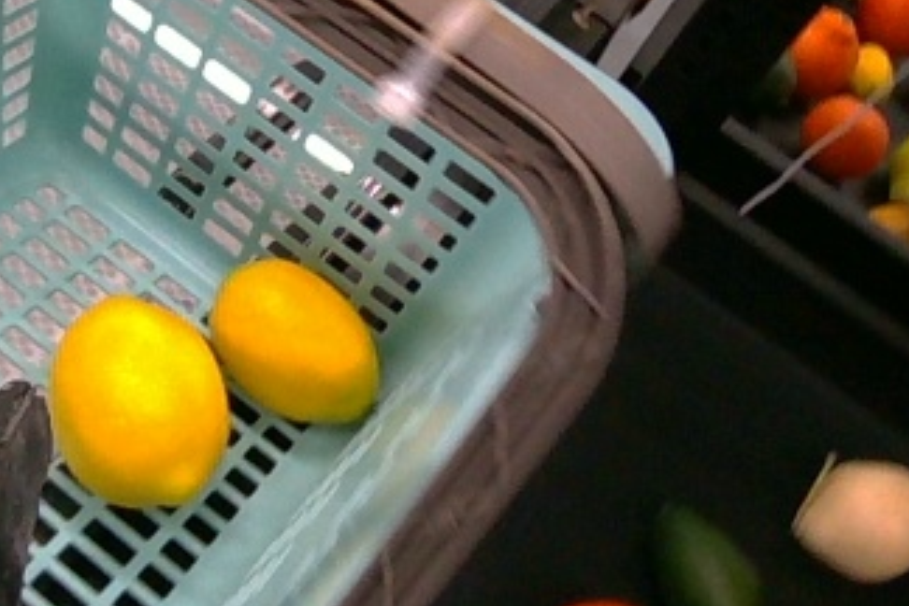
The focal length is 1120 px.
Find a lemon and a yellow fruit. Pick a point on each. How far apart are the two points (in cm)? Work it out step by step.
Lemon: at (136, 394), depth ≈ 42.8 cm
Yellow fruit: at (293, 343), depth ≈ 47.1 cm
Gap across the image ≈ 5.8 cm
Depth gap = 47.1 - 42.8 = 4.3 cm
Straight-line distance = √(gap across the image² + depth gap²) = √(5.8² + 4.3²) = 7.2 cm
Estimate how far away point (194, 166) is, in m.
0.505
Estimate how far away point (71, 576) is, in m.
0.421
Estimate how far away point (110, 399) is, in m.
0.425
